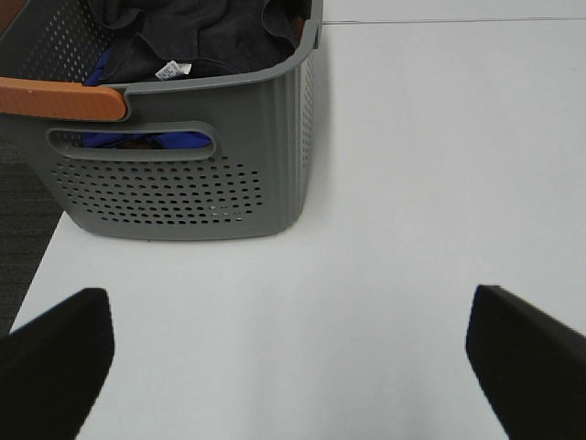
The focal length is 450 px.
> how much do we translate the arm in the plane normal to the approach direction to target the orange handle
5.7 in to the left and 1.2 in up in the gripper's own frame.
> How much should the hand move in the plane perpendicular to the gripper's axis to point right at the small white label?
4.6 in to the left and 1.2 in up, then it's aligned.
> Measure the sideways offset of the grey perforated basket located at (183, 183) from the jaws.
About 3.3 in to the left, I think.
